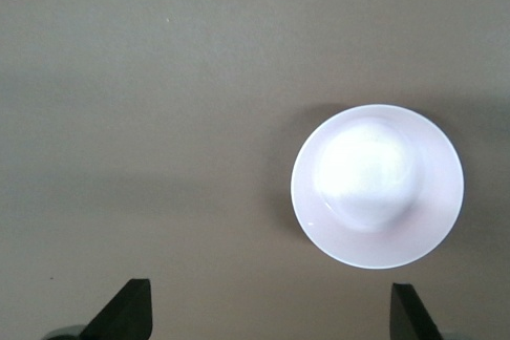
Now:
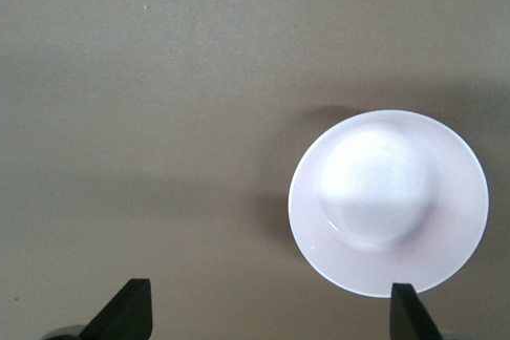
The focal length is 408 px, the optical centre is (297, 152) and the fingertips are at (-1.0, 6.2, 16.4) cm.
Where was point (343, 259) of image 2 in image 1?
[340, 237]
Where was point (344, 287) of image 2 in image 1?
[341, 260]
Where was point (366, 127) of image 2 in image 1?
[359, 121]
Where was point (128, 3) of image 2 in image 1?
[153, 17]
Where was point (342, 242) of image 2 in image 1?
[339, 223]
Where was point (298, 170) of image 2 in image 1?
[299, 158]
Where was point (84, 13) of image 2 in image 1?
[115, 26]
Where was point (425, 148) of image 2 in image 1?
[411, 140]
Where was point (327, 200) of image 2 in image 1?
[324, 186]
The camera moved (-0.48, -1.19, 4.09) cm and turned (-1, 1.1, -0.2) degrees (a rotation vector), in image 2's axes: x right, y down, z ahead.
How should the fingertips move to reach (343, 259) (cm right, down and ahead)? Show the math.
Same point in image 1: (340, 237)
Lens distortion: small
With the camera's turn undone = (340, 237) rotated by (1, -1.1, 0.2) degrees = (332, 230)
Parallax in y = 230 − 259 = -29 px
Pixels from centre = 230 − 152 = 78 px
Depth = (focal length × move down − pixels from centre × move ahead) ÷ parallax = (408 × (-1.19) − 78 × 4.09) ÷ (-29) = (-485.52 − 319.02) ÷ (-29) = -804.54 ÷ (-29) = 27.7 cm
Right of the camera = (x − centre x) × depth ÷ focal length = (343 − 297) × 27.7 ÷ 408 = 3.1 cm
Down from the camera = (y − centre y) × depth ÷ focal length = (259 − 152) × 27.7 ÷ 408 = 7.3 cm
From the fingertips = (right, down, depth) − fingertips = (3.1, 7.3, 27.7) − (-1.0, 6.2, 16.4) = (4.1, 1.1, 11.3) cm
Between the fingers? no
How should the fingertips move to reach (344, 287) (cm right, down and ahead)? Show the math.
Same point in image 1: (341, 260)
Lens distortion: small
With the camera's turn undone = (341, 260) rotated by (1, -1.1, 0.2) degrees = (333, 252)
Parallax in y = 252 − 287 = -35 px
Pixels from centre = 252 − 152 = 100 px
Depth = (focal length × move down − pixels from centre × move ahead) ÷ parallax = (408 × (-1.19) − 100 × 4.09) ÷ (-35) = (-485.52 − 409) ÷ (-35) = -894.52 ÷ (-35) = 25.6 cm
Right of the camera = (x − centre x) × depth ÷ focal length = (344 − 297) × 25.6 ÷ 408 = 2.9 cm
Down from the camera = (y − centre y) × depth ÷ focal length = (287 − 152) × 25.6 ÷ 408 = 8.5 cm
From the fingertips = (right, down, depth) − fingertips = (2.9, 8.5, 25.6) − (-1.0, 6.2, 16.4) = (3.9, 2.3, 9.2) cm
Between the fingers? no
